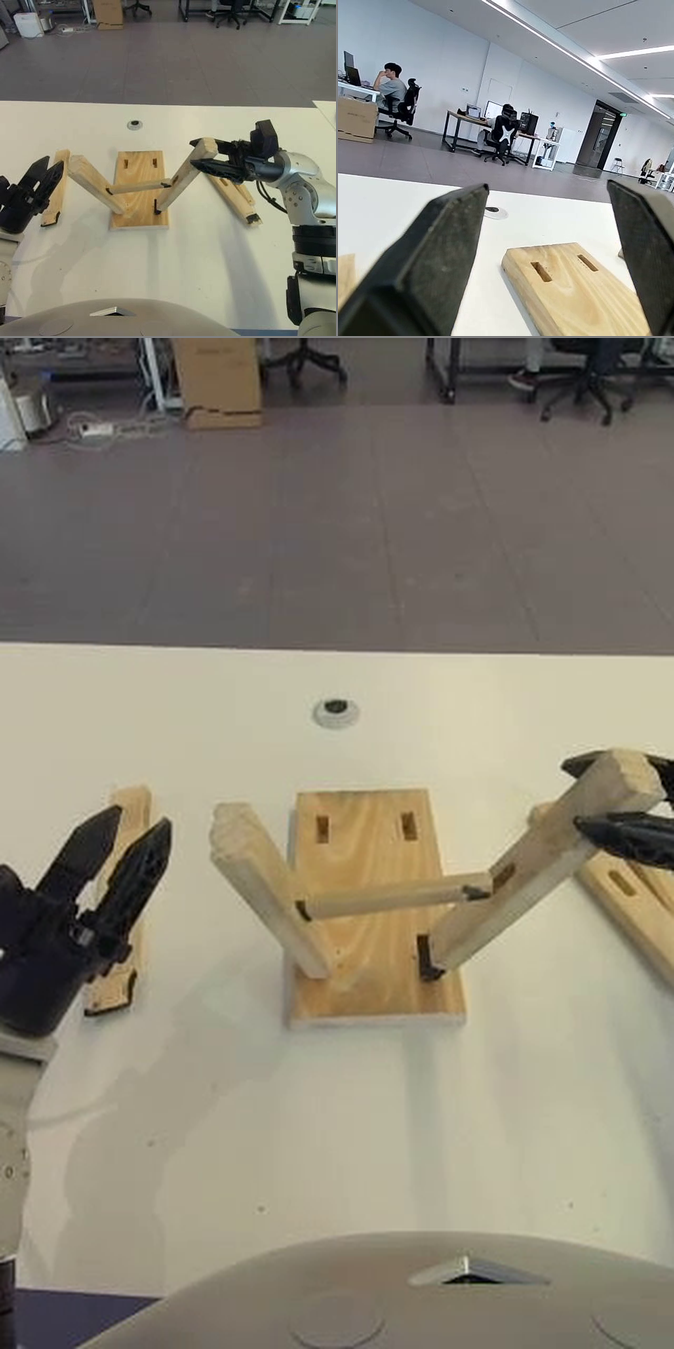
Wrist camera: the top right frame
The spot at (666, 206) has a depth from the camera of 6 centimeters.
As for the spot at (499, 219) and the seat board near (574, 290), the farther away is the spot at (499, 219).
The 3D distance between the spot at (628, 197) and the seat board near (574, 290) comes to 22 centimeters.
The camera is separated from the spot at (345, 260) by 24 centimeters.
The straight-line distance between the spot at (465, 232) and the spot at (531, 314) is 20 centimeters.
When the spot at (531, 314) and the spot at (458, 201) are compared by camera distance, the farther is the spot at (531, 314).
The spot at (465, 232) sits 8 centimeters from the camera.
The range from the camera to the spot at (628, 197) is 7 centimeters.
